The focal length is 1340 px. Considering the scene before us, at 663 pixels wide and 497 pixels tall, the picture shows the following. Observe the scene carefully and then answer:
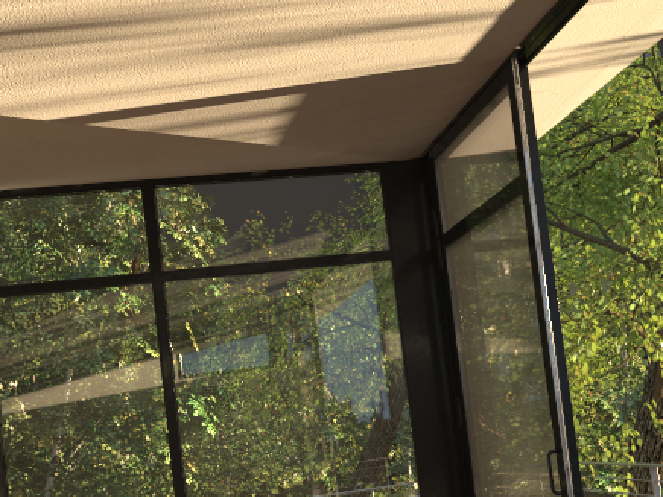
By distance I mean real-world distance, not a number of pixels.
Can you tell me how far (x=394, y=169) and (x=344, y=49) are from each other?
256cm

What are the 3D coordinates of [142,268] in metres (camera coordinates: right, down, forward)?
(-0.89, 0.10, 6.70)

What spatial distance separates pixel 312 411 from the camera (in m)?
6.69

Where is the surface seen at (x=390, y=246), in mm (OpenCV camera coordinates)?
(298, -8, 6861)

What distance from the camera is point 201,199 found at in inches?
267

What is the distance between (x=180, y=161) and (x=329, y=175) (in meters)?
1.06

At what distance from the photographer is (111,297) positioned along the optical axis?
6659 millimetres

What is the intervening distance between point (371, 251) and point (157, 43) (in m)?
3.15

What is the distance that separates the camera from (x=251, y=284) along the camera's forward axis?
266 inches

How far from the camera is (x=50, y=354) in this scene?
21.6 feet

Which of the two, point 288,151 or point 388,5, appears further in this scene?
point 288,151

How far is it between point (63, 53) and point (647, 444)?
23.7 feet

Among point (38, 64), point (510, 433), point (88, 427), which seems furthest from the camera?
point (88, 427)

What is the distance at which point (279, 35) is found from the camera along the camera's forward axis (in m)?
4.03

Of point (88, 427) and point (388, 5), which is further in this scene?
point (88, 427)

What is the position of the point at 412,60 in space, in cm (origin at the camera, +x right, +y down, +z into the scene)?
(29, -66, 475)

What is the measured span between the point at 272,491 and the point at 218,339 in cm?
78

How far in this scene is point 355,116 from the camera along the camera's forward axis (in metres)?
5.49

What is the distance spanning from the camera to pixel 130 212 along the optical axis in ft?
22.1

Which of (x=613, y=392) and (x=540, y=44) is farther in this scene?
(x=613, y=392)

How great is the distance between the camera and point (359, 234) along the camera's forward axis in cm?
685

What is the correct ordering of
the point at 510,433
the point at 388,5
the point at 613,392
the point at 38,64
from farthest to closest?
the point at 613,392, the point at 510,433, the point at 388,5, the point at 38,64

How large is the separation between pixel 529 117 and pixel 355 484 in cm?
235
